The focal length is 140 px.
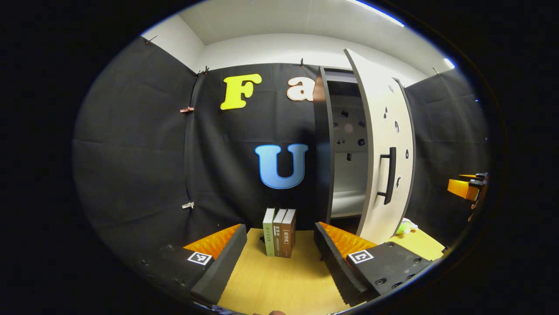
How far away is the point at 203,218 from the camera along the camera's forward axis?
78.8cm

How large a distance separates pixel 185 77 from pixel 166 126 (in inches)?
18.19

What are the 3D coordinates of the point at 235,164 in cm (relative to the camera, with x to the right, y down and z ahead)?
(-27.7, 4.1, 86.2)

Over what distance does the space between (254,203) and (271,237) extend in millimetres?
367

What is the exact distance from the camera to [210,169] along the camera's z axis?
0.827 m

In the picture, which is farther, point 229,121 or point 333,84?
point 229,121

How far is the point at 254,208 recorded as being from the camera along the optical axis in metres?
0.881

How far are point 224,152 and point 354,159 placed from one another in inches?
31.23

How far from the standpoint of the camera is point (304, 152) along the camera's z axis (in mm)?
881

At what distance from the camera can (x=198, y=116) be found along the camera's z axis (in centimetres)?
80.0

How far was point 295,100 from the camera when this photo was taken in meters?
0.872

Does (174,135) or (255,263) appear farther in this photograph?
(174,135)

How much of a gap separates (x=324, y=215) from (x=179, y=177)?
2.667 ft

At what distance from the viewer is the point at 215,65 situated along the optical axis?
2.853 feet

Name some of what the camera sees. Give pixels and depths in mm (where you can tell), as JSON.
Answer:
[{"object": "black handle", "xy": [391, 175]}, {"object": "pale green scrap", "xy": [406, 226]}, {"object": "wooden table", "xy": [280, 285]}, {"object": "cabinet", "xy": [324, 145]}, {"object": "bare pale shelf", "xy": [346, 202], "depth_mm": 554}]

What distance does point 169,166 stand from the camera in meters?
0.604

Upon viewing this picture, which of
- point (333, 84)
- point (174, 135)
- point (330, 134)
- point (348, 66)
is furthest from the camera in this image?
point (348, 66)

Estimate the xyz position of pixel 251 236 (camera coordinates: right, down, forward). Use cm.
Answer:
(-17.5, 55.5, 74.8)
